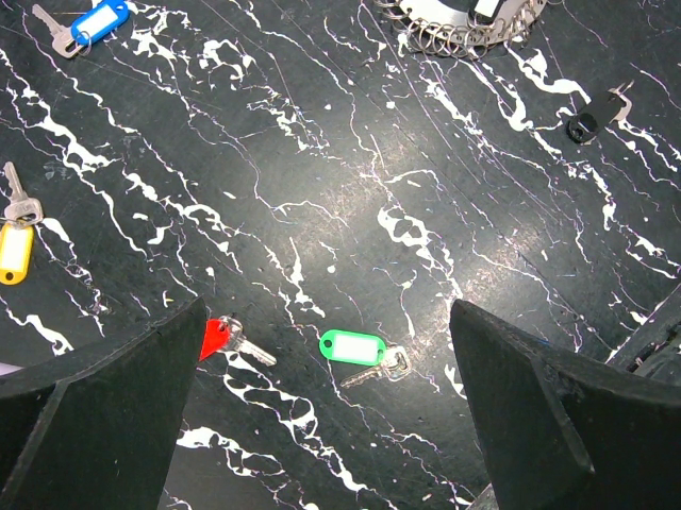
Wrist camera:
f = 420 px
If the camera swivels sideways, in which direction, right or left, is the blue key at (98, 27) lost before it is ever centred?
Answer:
right
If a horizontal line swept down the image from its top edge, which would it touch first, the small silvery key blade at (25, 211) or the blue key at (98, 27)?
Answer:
the blue key
